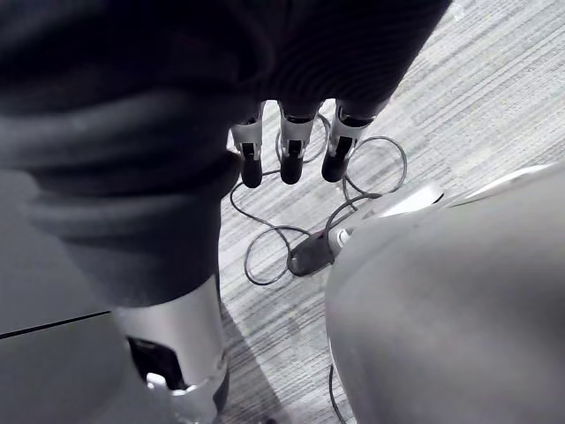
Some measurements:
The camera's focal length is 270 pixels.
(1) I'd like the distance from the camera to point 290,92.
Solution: 2.8 inches
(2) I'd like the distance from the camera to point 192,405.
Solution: 2.9 inches
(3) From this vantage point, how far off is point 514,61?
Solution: 19.4 inches
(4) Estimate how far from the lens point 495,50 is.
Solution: 19.7 inches
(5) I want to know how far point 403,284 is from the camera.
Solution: 3.3 inches
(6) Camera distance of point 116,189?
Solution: 1.7 inches
